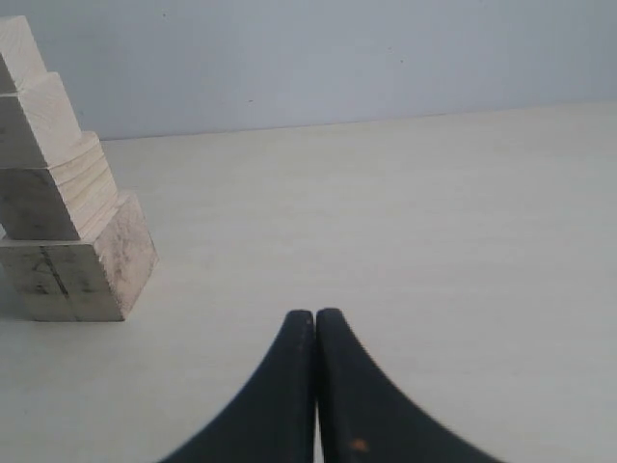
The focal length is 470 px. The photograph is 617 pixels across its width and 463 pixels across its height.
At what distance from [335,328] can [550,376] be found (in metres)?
0.265

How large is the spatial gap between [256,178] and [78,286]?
0.827 feet

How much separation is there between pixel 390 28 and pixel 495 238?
0.310m

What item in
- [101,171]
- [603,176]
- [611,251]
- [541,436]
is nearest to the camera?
[541,436]

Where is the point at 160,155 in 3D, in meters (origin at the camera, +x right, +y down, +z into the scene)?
(-0.197, -0.077, 0.641)

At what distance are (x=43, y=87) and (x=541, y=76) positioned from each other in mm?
586

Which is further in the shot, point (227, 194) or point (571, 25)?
point (571, 25)

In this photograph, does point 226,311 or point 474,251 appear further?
point 474,251

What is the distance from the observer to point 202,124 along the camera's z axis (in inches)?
26.72

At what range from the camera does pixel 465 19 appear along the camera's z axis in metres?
0.589

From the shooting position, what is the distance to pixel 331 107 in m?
0.661

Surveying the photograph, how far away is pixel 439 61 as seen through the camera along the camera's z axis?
62.0 centimetres

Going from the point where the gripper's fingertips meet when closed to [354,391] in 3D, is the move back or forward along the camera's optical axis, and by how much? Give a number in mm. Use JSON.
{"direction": "back", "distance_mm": 40}

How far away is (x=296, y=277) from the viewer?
0.411 metres

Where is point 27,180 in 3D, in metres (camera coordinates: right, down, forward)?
(-0.183, -0.021, 0.314)

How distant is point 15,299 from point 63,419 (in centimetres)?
14.9

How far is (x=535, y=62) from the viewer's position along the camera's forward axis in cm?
62.1

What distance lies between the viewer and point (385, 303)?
1.229 ft

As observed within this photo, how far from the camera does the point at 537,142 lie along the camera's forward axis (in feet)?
1.893

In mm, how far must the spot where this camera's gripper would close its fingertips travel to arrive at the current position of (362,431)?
53

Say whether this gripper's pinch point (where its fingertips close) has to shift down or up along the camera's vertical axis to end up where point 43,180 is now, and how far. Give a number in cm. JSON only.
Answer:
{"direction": "up", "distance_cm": 5.5}

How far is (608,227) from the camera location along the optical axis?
1.408 ft

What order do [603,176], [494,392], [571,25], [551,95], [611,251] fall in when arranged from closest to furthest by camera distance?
[494,392], [611,251], [603,176], [571,25], [551,95]

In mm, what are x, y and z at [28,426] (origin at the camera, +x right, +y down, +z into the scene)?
(-181, 139, 311)

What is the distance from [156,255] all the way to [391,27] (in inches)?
15.57

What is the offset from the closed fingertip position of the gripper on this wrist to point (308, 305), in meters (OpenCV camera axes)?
(0.000, 0.040, 0.261)

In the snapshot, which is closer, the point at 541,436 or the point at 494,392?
the point at 541,436
